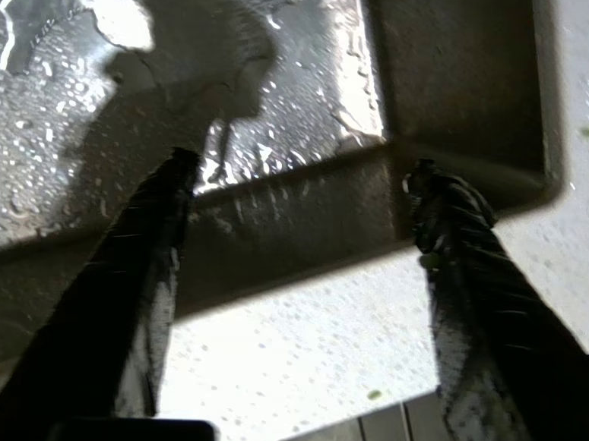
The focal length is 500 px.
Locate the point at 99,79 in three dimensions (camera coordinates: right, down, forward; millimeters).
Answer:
(-175, -127, 432)

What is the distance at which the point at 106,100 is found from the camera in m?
0.438

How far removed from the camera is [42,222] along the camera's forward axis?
0.452 metres

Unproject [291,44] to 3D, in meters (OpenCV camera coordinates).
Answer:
(-0.003, -0.164, 0.463)

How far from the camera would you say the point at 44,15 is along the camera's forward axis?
0.406 m

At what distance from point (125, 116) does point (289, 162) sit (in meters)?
0.161

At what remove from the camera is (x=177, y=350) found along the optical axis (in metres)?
0.275

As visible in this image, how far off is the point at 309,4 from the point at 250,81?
8.8cm

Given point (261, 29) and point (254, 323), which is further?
point (261, 29)

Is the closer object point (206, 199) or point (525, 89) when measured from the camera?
point (525, 89)

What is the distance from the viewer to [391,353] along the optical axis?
31.5cm

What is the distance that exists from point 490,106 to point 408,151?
0.126m

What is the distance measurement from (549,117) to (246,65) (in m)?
0.260

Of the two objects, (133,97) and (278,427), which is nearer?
(278,427)

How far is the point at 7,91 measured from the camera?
415 mm

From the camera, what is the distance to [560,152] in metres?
0.315

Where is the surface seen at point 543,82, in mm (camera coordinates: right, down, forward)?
(145, -81, 303)

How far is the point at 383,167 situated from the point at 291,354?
232mm

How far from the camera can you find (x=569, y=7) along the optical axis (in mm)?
292

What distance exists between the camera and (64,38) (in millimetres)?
415

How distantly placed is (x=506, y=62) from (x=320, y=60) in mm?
192
